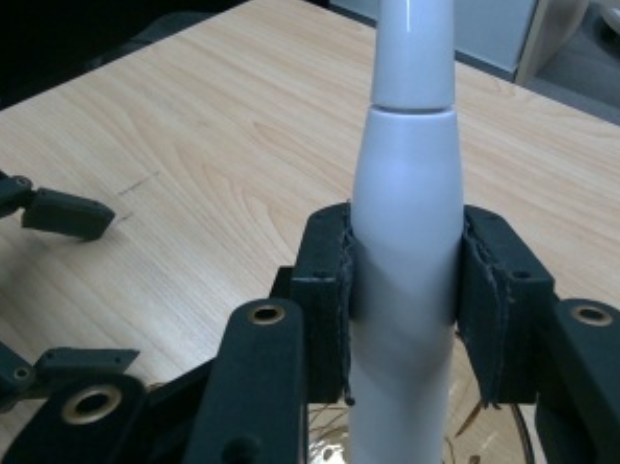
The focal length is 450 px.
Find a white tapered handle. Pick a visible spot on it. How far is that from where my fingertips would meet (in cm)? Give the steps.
Where the fingertips would meet: pixel (400, 247), depth ≈ 11.2 cm
White tapered handle: pixel (408, 203), depth ≈ 8.8 cm
Ahead = object depth − fingertip depth = 8.8 − 11.2 = -2.4 cm
Right of the fingertips ≈ 0.0 cm
Down from the fingertips ≈ -1.0 cm
Straight-line distance = √(ahead² + right² + down²) = √((-2.4)² + 0.0² + (-1.0)²) = 2.6 cm
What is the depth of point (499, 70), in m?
1.398
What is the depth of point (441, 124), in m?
0.087
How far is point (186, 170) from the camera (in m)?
0.303
